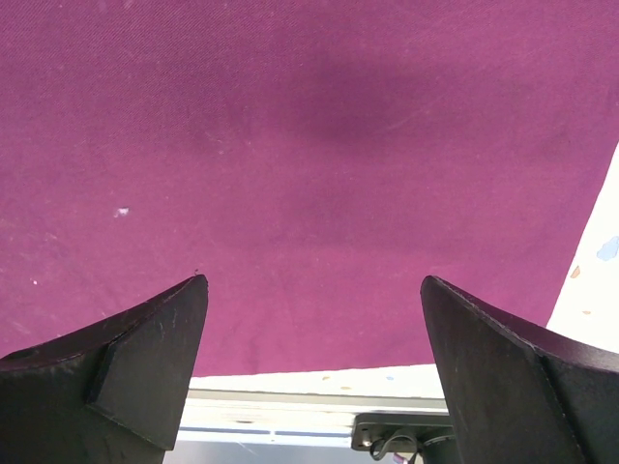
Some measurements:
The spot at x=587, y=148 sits 18.1 cm from the camera.
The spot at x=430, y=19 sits 14.8 cm from the camera.
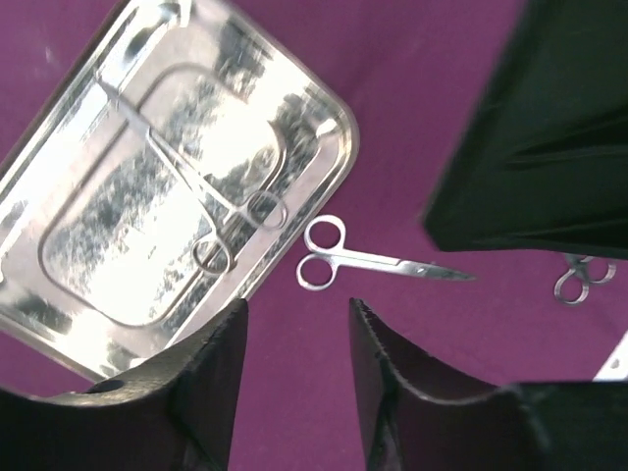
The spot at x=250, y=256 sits 26.1 cm from the camera.
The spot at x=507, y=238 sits 9.0 cm from the camera.
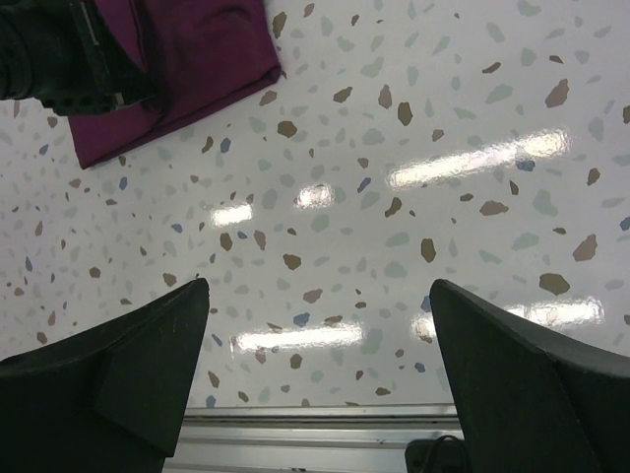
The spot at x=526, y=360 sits 8.1 cm from the camera.
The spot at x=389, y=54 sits 33.6 cm from the camera.
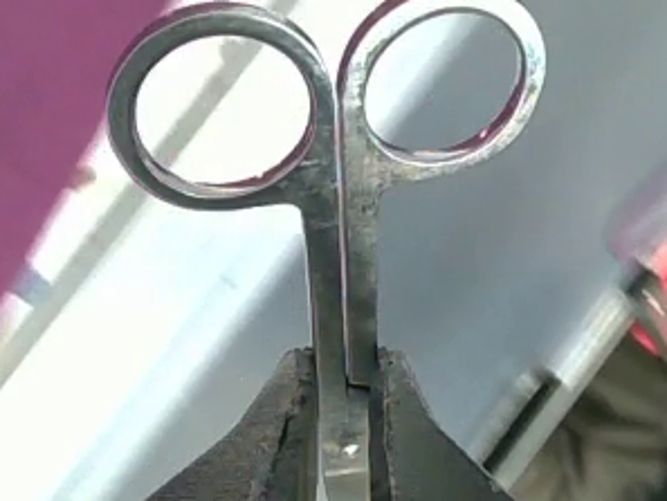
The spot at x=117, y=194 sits 33.5 cm from the camera.
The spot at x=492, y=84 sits 46.9 cm from the camera.
